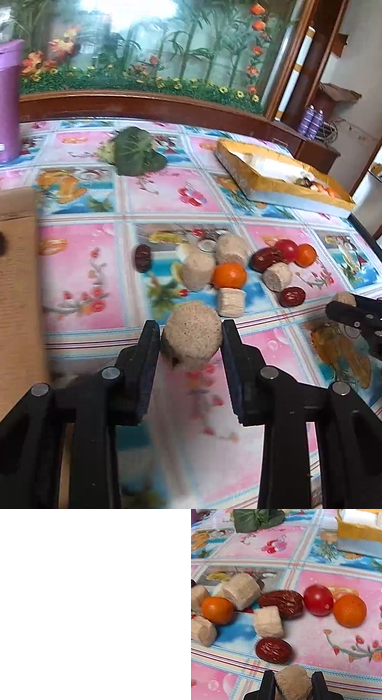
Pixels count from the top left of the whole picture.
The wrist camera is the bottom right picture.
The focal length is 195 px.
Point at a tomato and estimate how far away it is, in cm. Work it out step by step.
Location: (318, 600)
Edge pixels: (318, 584), (318, 616)
Size in pixels = 616 − 584 = 32 px
Actual size ≈ 3.2 cm
Distance from the camera = focal length × actual size / size in pixels = 195 × 3.2 / 32 = 19.5 cm
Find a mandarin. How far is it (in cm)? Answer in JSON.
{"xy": [216, 609], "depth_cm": 17.9}
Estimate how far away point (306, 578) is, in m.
0.23
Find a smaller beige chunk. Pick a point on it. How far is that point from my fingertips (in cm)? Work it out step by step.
Where the fingertips would meet: pixel (292, 679), depth ≈ 12.9 cm
Smaller beige chunk: pixel (294, 689), depth ≈ 10.9 cm
Forward = object depth − fingertip depth = 10.9 − 12.9 = -2.0 cm
Right of the fingertips ≈ 0.1 cm
Down from the fingertips ≈ 0.0 cm
Distance = √(forward² + right² + down²) = √((-2.0)² + 0.1² + 0.0²) = 2.0 cm
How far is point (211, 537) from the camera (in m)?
0.35
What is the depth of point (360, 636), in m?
0.18
